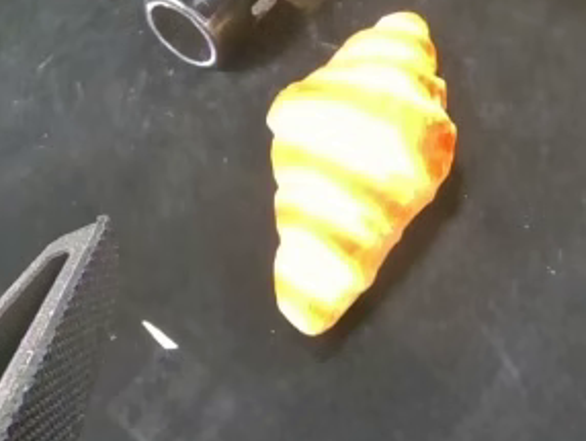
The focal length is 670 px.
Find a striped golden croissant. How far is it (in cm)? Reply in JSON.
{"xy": [363, 128], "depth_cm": 27.3}
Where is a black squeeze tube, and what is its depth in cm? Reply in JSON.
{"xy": [203, 13], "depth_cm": 31.4}
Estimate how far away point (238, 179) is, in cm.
33.3
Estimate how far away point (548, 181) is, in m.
0.294
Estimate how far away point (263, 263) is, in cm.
31.7
